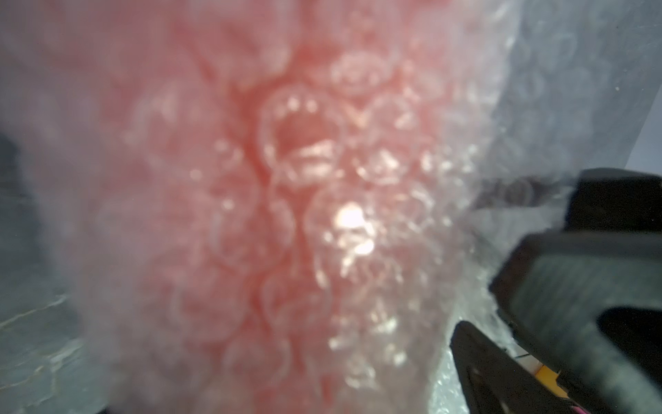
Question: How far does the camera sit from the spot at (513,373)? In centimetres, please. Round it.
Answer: About 6 cm.

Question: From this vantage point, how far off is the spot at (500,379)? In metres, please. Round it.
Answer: 0.07 m.

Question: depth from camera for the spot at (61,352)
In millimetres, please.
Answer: Its depth is about 91 mm.

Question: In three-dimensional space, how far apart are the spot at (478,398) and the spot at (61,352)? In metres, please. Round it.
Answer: Best guess: 0.15 m.

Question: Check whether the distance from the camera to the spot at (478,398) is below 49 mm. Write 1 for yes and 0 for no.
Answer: 0

